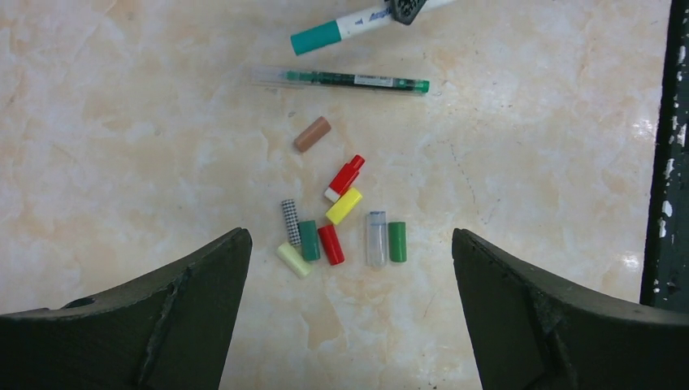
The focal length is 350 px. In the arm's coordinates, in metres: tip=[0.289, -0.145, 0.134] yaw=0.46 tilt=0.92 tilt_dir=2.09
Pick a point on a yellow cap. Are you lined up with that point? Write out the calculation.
Yellow cap: pixel (343, 206)
Going straight down, the gripper lands at: (362, 228)
Offset right in the picture ≈ -0.014 m
Offset up in the picture ≈ 0.016 m
Picture right, in the arm's axes = (cos(yaw), sin(yaw)) = (cos(0.46), sin(0.46)) = (0.896, 0.444)
Picture up, in the arm's axes = (-sin(yaw), cos(yaw)) = (-0.444, 0.896)
Move = offset right × picture right + offset up × picture up = -0.014 × (0.896, 0.444) + 0.016 × (-0.444, 0.896) = (-0.020, 0.008) m
Goal = tip + move = (0.289, -0.145) + (-0.020, 0.008) = (0.269, -0.137) m
Length of the move = √((-0.020)² + 0.008²) = 0.022 m
Lined up (within 0.02 m)? 0.022 ≥ 0.02, so no
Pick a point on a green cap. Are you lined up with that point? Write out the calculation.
Green cap: pixel (396, 227)
Going straight down, the gripper lands at: (362, 228)
Offset right in the picture ≈ 0.026 m
Offset up in the picture ≈ 0.001 m
Picture right, in the arm's axes = (cos(yaw), sin(yaw)) = (cos(0.46), sin(0.46)) = (0.896, 0.444)
Picture up, in the arm's axes = (-sin(yaw), cos(yaw)) = (-0.444, 0.896)
Move = offset right × picture right + offset up × picture up = 0.026 × (0.896, 0.444) + 0.001 × (-0.444, 0.896) = (0.023, 0.012) m
Goal = tip + move = (0.289, -0.145) + (0.023, 0.012) = (0.312, -0.133) m
Length of the move = √(0.023² + 0.012²) = 0.026 m
Lined up (within 0.02 m)? 0.026 ≥ 0.02, so no
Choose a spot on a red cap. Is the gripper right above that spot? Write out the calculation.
Red cap: pixel (326, 231)
Going straight down, the gripper lands at: (362, 228)
Offset right in the picture ≈ -0.027 m
Offset up in the picture ≈ -0.003 m
Picture right, in the arm's axes = (cos(yaw), sin(yaw)) = (cos(0.46), sin(0.46)) = (0.896, 0.444)
Picture up, in the arm's axes = (-sin(yaw), cos(yaw)) = (-0.444, 0.896)
Move = offset right × picture right + offset up × picture up = -0.027 × (0.896, 0.444) + (-0.003) × (-0.444, 0.896) = (-0.023, -0.015) m
Goal = tip + move = (0.289, -0.145) + (-0.023, -0.015) = (0.266, -0.160) m
Length of the move = √((-0.023)² + (-0.015)²) = 0.027 m
Lined up (within 0.02 m)? 0.027 ≥ 0.02, so no
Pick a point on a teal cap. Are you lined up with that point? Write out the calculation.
Teal cap: pixel (319, 36)
Going straight down, the gripper lands at: (362, 228)
Offset right in the picture ≈ -0.023 m
Offset up in the picture ≈ 0.118 m
Picture right, in the arm's axes = (cos(yaw), sin(yaw)) = (cos(0.46), sin(0.46)) = (0.896, 0.444)
Picture up, in the arm's axes = (-sin(yaw), cos(yaw)) = (-0.444, 0.896)
Move = offset right × picture right + offset up × picture up = -0.023 × (0.896, 0.444) + 0.118 × (-0.444, 0.896) = (-0.073, 0.096) m
Goal = tip + move = (0.289, -0.145) + (-0.073, 0.096) = (0.216, -0.049) m
Length of the move = √((-0.073)² + 0.096²) = 0.121 m
Lined up (within 0.02 m)? 0.121 ≥ 0.02, so no
